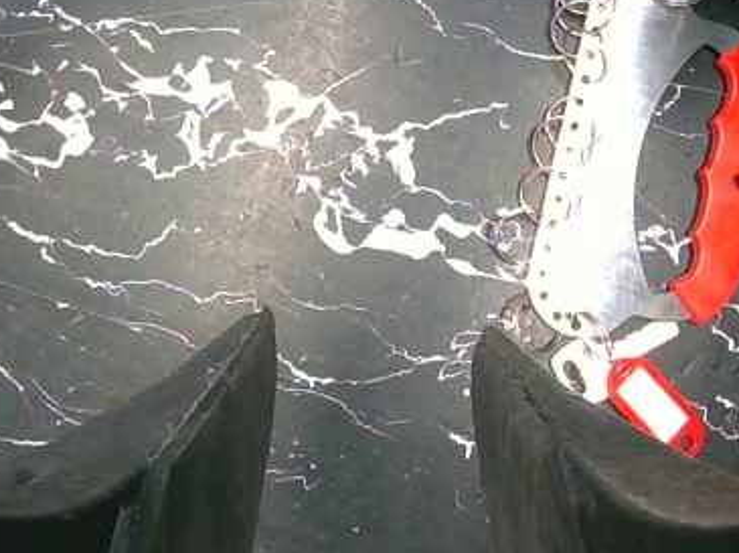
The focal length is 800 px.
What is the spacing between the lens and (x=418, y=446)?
0.312 meters

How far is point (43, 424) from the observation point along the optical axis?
0.305 metres

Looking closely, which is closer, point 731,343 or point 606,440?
point 606,440

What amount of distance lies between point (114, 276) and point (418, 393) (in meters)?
0.126

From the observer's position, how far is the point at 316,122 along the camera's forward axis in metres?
0.311

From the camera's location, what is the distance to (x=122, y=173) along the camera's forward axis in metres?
0.308

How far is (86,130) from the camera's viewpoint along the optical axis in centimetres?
30.7

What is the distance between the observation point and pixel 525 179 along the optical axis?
315 millimetres

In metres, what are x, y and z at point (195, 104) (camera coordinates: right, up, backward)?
(-0.068, 0.068, -0.309)

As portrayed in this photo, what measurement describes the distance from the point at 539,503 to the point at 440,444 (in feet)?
0.763

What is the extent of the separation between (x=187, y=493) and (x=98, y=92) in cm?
25.6

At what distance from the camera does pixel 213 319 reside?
0.308 meters

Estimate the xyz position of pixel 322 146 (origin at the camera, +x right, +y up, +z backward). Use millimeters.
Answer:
(-18, 51, -311)

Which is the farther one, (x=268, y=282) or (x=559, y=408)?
(x=268, y=282)

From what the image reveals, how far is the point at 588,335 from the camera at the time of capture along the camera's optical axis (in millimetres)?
314

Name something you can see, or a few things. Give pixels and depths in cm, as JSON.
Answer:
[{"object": "thin silver plate", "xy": [612, 150], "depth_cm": 31.6}]

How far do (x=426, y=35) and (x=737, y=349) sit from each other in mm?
177
